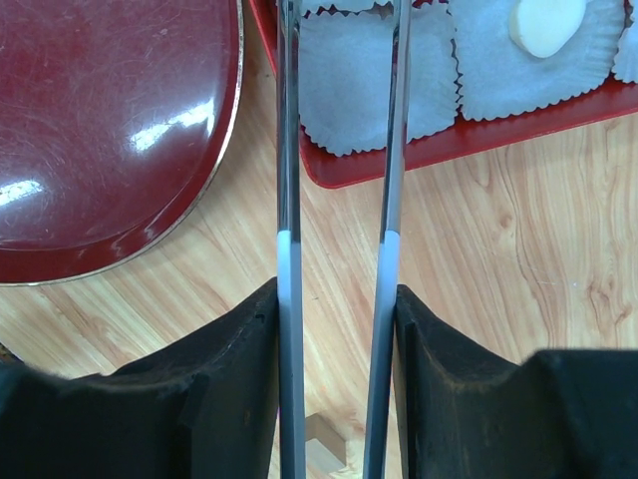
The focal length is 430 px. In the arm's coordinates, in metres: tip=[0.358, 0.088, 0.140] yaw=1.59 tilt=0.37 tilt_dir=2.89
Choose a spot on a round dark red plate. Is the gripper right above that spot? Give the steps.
Round dark red plate: at (88, 87)
Going straight down, the gripper lands at: (326, 166)
Gap right in the picture: about -0.123 m
Gap up in the picture: about 0.049 m
Picture right, in the arm's axes = (cos(yaw), sin(yaw)) = (cos(1.59), sin(1.59)) = (-0.019, 1.000)
Picture up, in the arm's axes = (-sin(yaw), cos(yaw)) = (-1.000, -0.019)
Move = gap right * picture right + gap up * picture up = -0.123 * (-0.019, 1.000) + 0.049 * (-1.000, -0.019) = (-0.047, -0.124) m
Target = tip + move = (0.358, 0.088) + (-0.047, -0.124) = (0.311, -0.036) m
Length of the move = sqrt((-0.047)^2 + (-0.124)^2) = 0.133 m
Lined up (within 0.02 m)? 0.133 >= 0.02, so no
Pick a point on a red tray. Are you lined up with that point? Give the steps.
Red tray: at (619, 99)
Going straight down, the gripper lands at: (326, 166)
Gap right in the picture: about 0.143 m
Gap up in the picture: about 0.044 m
Picture right, in the arm's axes = (cos(yaw), sin(yaw)) = (cos(1.59), sin(1.59)) = (-0.019, 1.000)
Picture up, in the arm's axes = (-sin(yaw), cos(yaw)) = (-1.000, -0.019)
Move = gap right * picture right + gap up * picture up = 0.143 * (-0.019, 1.000) + 0.044 * (-1.000, -0.019) = (-0.047, 0.142) m
Target = tip + move = (0.358, 0.088) + (-0.047, 0.142) = (0.311, 0.230) m
Length of the move = sqrt((-0.047)^2 + 0.142^2) = 0.150 m
Lined up (within 0.02 m)? 0.150 >= 0.02, so no
